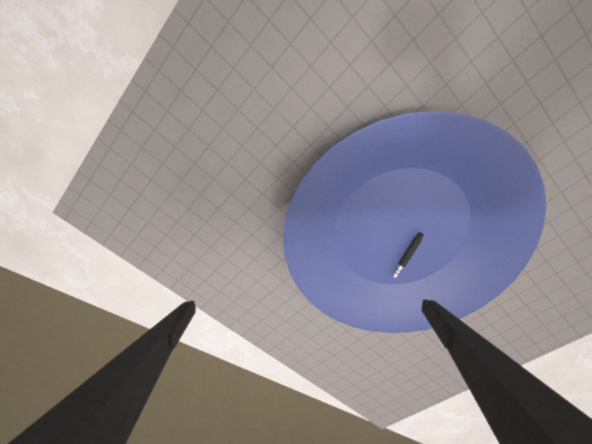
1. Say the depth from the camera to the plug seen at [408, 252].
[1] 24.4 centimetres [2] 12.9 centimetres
[1] 24.4 centimetres
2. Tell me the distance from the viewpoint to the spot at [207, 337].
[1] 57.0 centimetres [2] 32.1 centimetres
[2] 32.1 centimetres
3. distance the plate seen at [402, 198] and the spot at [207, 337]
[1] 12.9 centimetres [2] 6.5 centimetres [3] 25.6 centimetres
[3] 25.6 centimetres
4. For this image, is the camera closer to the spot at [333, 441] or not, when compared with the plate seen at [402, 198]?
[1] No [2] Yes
[1] No
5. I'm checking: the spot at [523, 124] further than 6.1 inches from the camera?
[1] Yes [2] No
[1] Yes
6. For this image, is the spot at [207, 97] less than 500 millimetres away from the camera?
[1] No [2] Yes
[2] Yes
